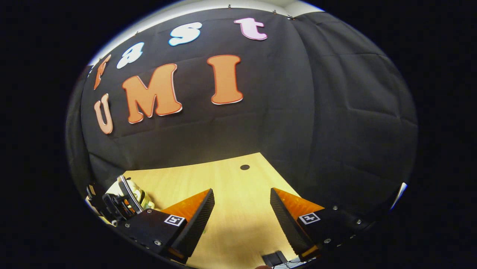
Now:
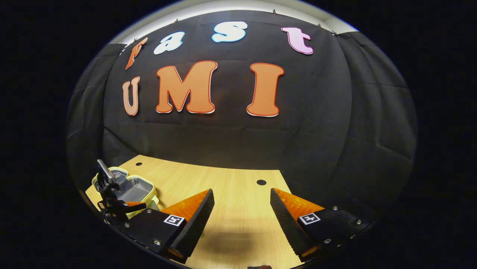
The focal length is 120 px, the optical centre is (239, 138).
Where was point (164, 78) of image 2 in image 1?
[130, 89]
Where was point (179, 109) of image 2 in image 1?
[149, 115]
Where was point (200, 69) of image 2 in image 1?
[161, 73]
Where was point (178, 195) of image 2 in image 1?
[170, 197]
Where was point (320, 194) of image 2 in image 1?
[308, 168]
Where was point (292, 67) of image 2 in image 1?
[248, 54]
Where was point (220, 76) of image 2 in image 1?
[181, 75]
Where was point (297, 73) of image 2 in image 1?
[253, 58]
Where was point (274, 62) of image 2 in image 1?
[230, 53]
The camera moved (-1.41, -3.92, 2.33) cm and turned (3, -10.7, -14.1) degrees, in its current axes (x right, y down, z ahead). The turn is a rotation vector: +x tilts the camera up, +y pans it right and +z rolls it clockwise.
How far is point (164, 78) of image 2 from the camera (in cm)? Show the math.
In image 1: (130, 89)
Lens distortion: too large to triangulate
Depth by eye ≈ 47.7 cm
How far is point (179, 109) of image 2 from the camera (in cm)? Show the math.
In image 1: (149, 115)
Lens distortion: too large to triangulate
Depth by eye ≈ 55.9 cm
